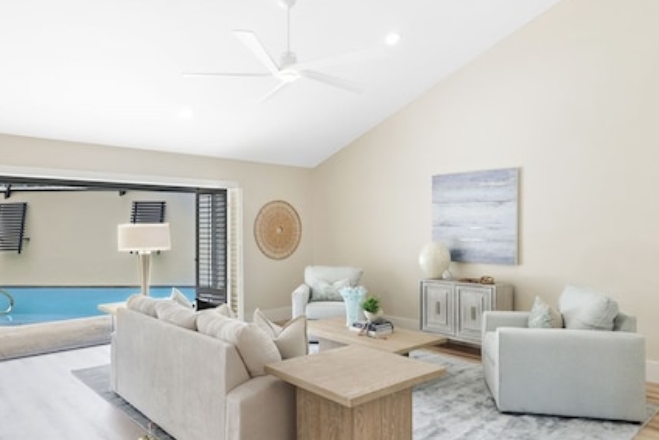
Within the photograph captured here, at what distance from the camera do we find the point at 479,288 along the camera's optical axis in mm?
5002

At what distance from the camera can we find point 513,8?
4724 mm

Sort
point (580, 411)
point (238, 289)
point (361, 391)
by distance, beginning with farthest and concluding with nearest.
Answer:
1. point (238, 289)
2. point (580, 411)
3. point (361, 391)

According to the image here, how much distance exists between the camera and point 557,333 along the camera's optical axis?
11.3 ft

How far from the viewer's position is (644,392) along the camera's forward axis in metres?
3.29

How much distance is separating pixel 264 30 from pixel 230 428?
3095 millimetres

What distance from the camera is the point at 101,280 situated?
1011cm

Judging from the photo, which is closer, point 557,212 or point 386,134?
point 557,212

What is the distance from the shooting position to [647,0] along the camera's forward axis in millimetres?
4314

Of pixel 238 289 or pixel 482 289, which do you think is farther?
pixel 238 289

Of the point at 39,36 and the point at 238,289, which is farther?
the point at 238,289

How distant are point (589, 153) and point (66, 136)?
5306 mm

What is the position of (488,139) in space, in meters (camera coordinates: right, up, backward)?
(1.77, 0.89, -5.39)

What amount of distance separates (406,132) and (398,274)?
6.08 feet

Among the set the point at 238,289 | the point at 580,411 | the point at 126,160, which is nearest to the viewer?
the point at 580,411

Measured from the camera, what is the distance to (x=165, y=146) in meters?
5.68

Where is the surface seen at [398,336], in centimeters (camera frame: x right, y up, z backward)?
(62, -106, -424)

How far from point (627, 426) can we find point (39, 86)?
17.2 ft

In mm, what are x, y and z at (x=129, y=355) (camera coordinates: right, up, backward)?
(-1518, -1028, -3425)

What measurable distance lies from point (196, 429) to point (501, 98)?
452 centimetres

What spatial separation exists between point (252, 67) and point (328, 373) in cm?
309

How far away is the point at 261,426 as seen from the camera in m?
2.42

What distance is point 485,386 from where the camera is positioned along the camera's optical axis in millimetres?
4033
